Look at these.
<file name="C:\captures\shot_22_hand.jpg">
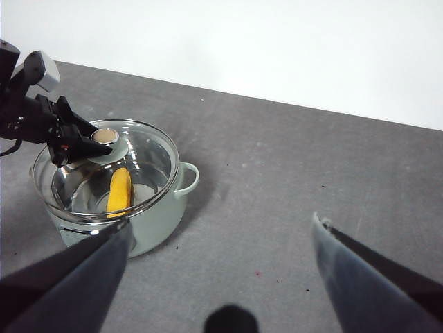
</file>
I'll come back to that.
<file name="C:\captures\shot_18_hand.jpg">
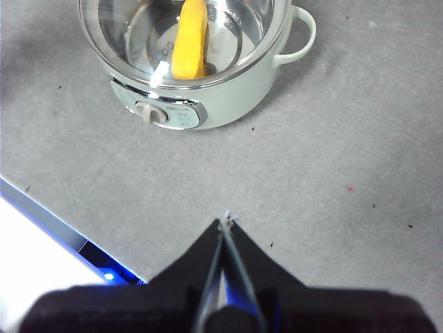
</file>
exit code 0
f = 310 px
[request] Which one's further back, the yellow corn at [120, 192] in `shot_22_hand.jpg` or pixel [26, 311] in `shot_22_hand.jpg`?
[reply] The yellow corn at [120, 192] in `shot_22_hand.jpg`
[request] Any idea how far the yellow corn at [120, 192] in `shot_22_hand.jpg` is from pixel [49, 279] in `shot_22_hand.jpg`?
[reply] About 51.3 centimetres
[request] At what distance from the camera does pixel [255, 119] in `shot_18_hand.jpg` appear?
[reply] About 45.7 centimetres
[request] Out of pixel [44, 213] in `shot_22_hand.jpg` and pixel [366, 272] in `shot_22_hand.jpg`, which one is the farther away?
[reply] Pixel [44, 213] in `shot_22_hand.jpg`
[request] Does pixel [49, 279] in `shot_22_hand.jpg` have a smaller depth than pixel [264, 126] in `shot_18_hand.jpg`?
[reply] Yes
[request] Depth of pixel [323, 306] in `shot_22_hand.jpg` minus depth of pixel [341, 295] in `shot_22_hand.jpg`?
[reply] About 41.6 centimetres
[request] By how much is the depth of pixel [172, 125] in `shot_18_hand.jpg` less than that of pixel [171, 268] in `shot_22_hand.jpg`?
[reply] 17.4 centimetres
